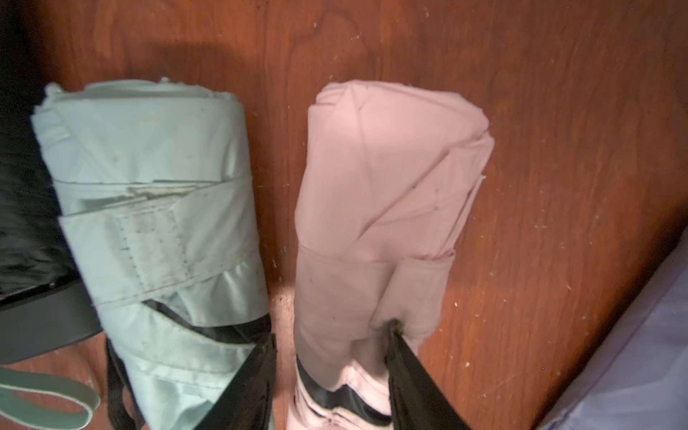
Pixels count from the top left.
1. how far ahead of the gripper tips is the bare pink umbrella near (400,142) along its axis
Measure in millimetres. A rough figure will do.
16 mm
2. wrist cam: the bare pink umbrella near (400,142) above or below the jaws' center line, how far
Measure in millimetres. A rough figure will do.
up by 72 mm
3. What lateral offset separates the bare pink umbrella near (400,142) from the gripper's fingertips, in millimetres? A rough figure will do.
right by 20 mm
